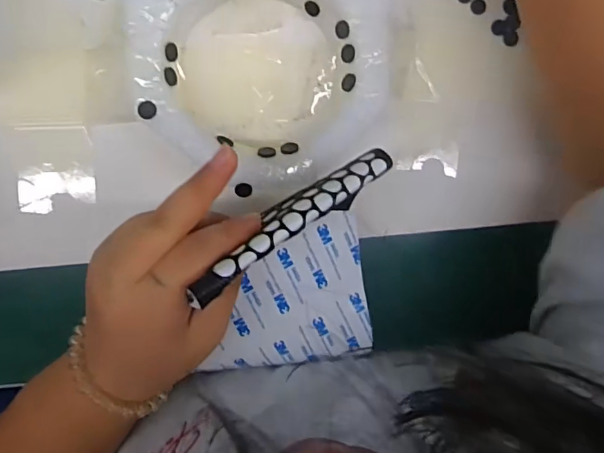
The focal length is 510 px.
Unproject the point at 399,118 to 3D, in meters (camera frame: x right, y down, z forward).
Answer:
(0.064, -0.071, 0.333)

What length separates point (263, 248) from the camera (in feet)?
0.725

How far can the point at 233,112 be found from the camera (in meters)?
0.316

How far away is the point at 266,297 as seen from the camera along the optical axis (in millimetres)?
300

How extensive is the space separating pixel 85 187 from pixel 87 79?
65 mm

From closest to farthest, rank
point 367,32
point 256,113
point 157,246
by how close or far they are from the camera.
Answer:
point 157,246, point 367,32, point 256,113

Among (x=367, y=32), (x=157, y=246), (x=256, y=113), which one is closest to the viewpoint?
(x=157, y=246)

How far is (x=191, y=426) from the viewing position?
0.942 feet

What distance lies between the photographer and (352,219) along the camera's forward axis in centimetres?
30.7

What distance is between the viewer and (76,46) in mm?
298

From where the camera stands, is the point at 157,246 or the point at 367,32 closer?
the point at 157,246

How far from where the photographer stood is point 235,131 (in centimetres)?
31.7

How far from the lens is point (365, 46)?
28.9cm

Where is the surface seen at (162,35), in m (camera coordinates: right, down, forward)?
(-0.076, -0.104, 0.271)

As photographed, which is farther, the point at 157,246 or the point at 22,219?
the point at 22,219

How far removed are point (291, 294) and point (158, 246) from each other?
0.109 m

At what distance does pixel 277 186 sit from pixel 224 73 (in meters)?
0.082

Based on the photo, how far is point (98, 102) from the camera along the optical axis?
299 millimetres

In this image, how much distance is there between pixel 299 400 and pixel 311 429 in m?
0.028

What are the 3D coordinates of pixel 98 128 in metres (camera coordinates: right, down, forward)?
(-0.122, -0.059, 0.298)

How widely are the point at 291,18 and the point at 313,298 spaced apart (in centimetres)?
17.5

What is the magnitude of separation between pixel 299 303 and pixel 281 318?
1.4cm

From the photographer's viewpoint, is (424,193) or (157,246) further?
(424,193)
